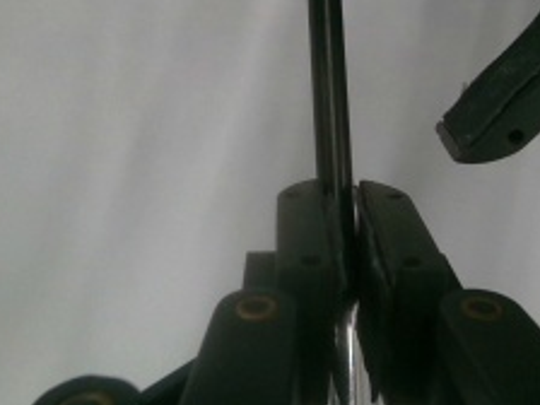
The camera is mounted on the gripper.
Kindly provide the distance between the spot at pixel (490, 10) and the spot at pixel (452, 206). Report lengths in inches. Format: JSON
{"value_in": 3.8}
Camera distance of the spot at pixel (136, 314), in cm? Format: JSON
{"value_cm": 17.9}
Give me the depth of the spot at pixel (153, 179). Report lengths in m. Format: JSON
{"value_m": 0.187}
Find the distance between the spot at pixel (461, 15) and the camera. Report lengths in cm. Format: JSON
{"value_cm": 23.2}
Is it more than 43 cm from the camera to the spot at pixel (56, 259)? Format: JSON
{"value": false}
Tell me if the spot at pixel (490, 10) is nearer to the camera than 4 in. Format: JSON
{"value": false}
